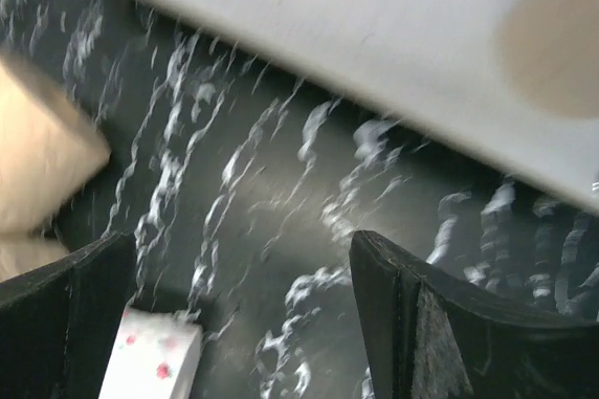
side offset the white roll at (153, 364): left 6.7 cm
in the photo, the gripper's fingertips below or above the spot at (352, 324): above
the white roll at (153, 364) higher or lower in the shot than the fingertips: lower
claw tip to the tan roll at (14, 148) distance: 22.4 cm
